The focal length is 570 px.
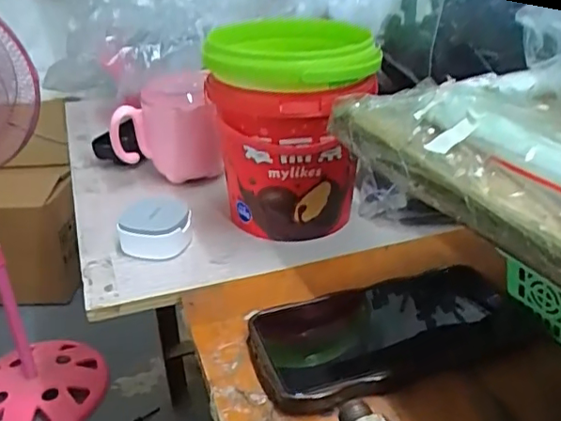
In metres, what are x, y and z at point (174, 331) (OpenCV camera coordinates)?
(-0.215, 0.245, 1.164)

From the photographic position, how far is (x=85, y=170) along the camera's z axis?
1.961 ft

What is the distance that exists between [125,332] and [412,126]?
133.4 cm

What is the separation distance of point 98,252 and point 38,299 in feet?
4.025

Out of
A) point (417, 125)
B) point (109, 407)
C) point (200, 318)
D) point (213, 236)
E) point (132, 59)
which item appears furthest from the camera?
point (109, 407)

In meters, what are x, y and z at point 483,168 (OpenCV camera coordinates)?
(0.091, -0.019, 0.256)

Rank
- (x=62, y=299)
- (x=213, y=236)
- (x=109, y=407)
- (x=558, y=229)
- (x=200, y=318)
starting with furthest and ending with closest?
(x=62, y=299) → (x=109, y=407) → (x=213, y=236) → (x=200, y=318) → (x=558, y=229)

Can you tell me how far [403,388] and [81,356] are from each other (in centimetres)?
117.6

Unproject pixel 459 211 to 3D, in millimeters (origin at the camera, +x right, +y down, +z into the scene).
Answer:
(79, 1, 254)

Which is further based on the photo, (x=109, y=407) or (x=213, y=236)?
(x=109, y=407)

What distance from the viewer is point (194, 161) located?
0.546 m

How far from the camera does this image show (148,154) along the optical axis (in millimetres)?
564

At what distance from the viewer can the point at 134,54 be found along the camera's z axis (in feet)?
1.781

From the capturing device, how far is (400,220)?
500mm

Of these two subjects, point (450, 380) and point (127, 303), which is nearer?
point (450, 380)

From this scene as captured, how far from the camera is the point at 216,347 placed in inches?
14.05

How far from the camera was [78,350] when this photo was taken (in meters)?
1.357

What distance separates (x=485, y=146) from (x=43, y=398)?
120.4 centimetres

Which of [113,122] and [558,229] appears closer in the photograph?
[558,229]

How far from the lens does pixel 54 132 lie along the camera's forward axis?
45.52 inches

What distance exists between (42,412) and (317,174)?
40.68 inches

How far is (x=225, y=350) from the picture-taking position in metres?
0.355

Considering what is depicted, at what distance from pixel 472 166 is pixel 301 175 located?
0.615 feet
